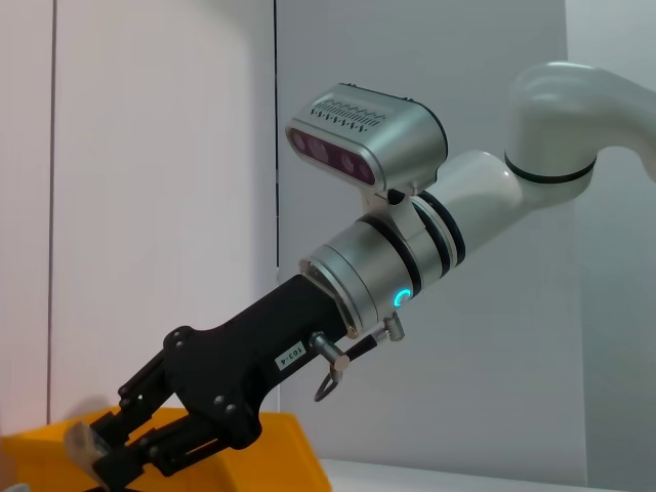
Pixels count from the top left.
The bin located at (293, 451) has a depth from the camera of 0.530 m.
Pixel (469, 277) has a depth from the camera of 0.800 m.
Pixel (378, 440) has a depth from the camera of 0.830 m.
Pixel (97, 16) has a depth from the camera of 0.601 m.
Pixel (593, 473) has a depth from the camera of 1.565 m.
